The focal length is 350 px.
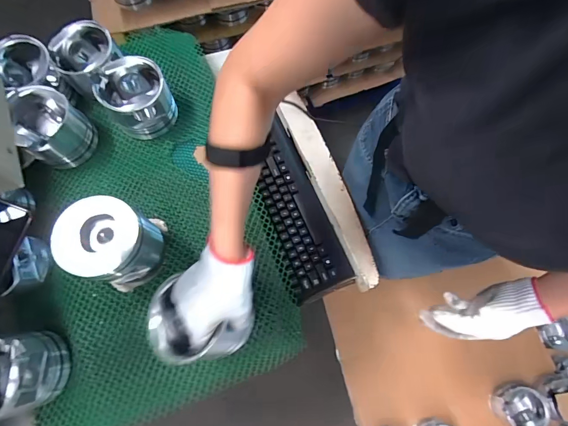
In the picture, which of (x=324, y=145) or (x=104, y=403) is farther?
(x=324, y=145)

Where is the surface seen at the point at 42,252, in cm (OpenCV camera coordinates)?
(-40.3, 6.6, 59.8)

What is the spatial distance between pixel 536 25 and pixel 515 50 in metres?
0.015

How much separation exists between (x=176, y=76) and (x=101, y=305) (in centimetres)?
45.5

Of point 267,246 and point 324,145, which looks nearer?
point 267,246

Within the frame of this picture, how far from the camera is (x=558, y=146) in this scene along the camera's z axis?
0.659 feet

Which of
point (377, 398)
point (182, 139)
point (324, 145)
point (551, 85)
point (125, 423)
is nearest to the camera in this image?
point (551, 85)

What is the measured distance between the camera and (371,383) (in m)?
1.041

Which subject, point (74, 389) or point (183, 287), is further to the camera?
point (74, 389)

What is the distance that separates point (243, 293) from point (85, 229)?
0.822 ft

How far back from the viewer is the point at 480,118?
8.69 inches

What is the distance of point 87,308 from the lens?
56.9 cm

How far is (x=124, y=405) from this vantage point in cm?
53.1

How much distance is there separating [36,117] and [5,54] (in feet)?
0.404

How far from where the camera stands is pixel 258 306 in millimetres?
561

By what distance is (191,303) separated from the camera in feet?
1.351

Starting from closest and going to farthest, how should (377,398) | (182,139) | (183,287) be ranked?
(183,287) < (182,139) < (377,398)

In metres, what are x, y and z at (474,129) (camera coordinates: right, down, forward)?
(0.129, -0.056, 0.228)

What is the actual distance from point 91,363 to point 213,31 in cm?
93.5

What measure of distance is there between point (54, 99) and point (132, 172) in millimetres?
163

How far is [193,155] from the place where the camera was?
64.8 centimetres

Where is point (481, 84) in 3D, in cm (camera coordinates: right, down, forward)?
(12.3, -8.0, 21.0)

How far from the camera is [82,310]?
56.9cm
